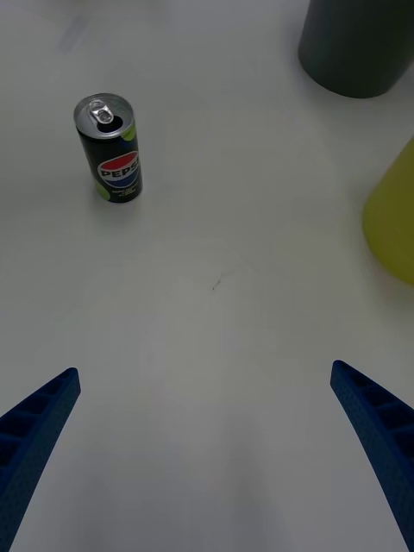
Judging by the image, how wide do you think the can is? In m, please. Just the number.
0.05

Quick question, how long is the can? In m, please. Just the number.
0.11

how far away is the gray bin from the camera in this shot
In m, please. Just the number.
0.41

